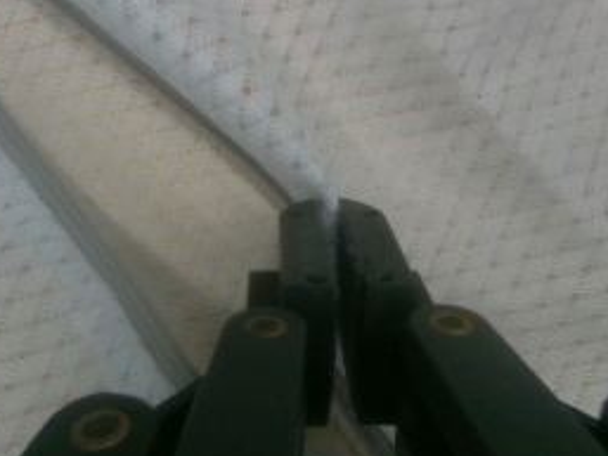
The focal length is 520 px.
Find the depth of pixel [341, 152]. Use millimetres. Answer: That's 127 mm.
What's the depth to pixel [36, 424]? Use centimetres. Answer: Its depth is about 11.5 cm.
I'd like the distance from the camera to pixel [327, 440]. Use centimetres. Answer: That's 10.4 cm.
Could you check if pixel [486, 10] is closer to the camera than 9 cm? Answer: no
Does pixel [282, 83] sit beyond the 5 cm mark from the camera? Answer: yes
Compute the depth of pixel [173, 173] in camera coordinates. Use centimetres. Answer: 12.6 cm, roughly.
